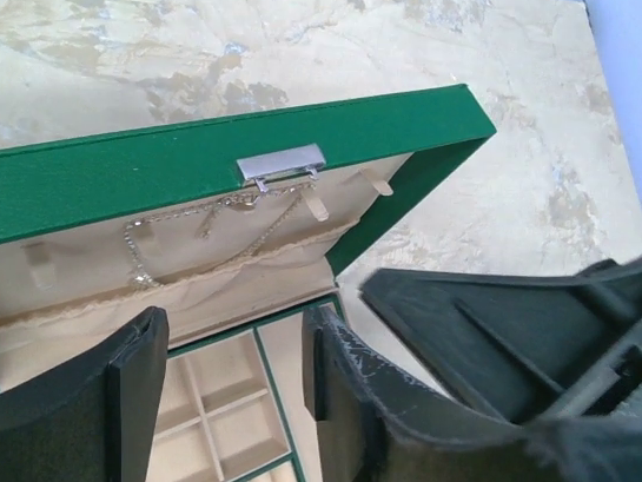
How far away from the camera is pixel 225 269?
28.2 cm

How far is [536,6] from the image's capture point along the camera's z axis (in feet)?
2.24

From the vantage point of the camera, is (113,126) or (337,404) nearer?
(337,404)

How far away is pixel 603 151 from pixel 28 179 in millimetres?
711

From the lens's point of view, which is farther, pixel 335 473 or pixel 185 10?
pixel 185 10

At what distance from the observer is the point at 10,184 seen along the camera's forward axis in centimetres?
13.2

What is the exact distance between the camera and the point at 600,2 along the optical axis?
2.572 feet

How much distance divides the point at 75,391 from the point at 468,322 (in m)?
0.15

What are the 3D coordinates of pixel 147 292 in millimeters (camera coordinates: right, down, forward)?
(-91, 27, 258)

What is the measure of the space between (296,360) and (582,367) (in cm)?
20.5

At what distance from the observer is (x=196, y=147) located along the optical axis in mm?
160

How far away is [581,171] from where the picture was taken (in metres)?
0.65

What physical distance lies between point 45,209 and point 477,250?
0.46 m

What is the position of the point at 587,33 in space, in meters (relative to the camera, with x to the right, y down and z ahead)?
(0.364, -0.286, 0.728)

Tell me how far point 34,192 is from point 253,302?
20.8cm

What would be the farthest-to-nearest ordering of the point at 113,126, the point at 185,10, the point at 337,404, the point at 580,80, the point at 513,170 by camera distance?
the point at 580,80
the point at 513,170
the point at 185,10
the point at 113,126
the point at 337,404

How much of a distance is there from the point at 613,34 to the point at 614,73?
0.06 metres

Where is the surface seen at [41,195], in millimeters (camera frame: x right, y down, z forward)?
(-78, -13, 134)

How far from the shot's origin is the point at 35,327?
0.756 ft

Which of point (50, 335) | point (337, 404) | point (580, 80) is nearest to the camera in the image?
point (337, 404)

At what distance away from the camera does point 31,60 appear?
0.34 meters

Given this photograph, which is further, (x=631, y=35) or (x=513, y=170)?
(x=631, y=35)

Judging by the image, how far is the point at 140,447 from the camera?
0.359ft
